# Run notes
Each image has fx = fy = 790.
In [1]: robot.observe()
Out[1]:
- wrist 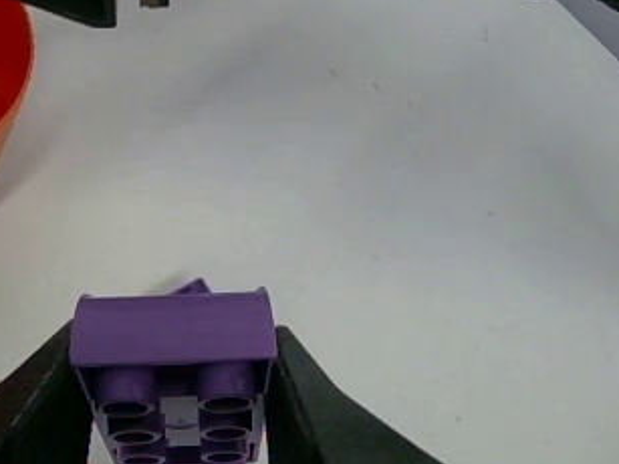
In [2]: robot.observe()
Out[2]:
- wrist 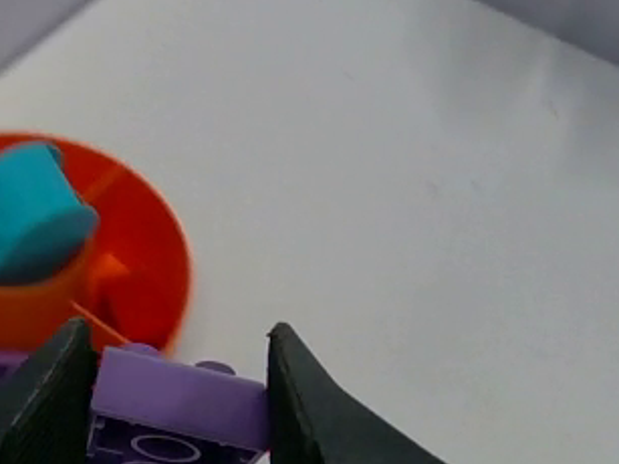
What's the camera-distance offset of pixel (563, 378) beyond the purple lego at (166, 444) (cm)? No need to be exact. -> Along the optical axis, pixel (563, 378) is offset behind the purple lego at (166, 444) by 35 cm.
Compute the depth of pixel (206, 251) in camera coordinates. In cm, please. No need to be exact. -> The depth of pixel (206, 251) is 47 cm.
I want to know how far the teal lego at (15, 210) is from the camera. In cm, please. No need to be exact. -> The teal lego at (15, 210) is at a depth of 27 cm.
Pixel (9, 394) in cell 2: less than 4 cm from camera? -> No
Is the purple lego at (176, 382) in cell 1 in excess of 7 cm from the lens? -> Yes
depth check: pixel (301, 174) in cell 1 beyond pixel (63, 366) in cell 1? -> Yes
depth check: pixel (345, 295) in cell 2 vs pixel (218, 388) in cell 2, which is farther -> Between pixel (345, 295) in cell 2 and pixel (218, 388) in cell 2, the object deeper in the scene is pixel (345, 295) in cell 2.
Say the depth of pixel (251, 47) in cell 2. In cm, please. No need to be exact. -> Pixel (251, 47) in cell 2 appears at a camera distance of 63 cm.
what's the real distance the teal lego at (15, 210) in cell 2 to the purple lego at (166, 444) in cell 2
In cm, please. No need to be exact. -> The direct distance between the teal lego at (15, 210) in cell 2 and the purple lego at (166, 444) in cell 2 works out to 16 cm.
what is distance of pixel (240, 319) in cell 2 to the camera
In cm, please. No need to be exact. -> Pixel (240, 319) in cell 2 appears at a camera distance of 45 cm.
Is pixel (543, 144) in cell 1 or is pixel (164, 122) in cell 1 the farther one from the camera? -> In terms of distance to the camera, between pixel (543, 144) in cell 1 and pixel (164, 122) in cell 1 the larger belongs to pixel (543, 144) in cell 1.
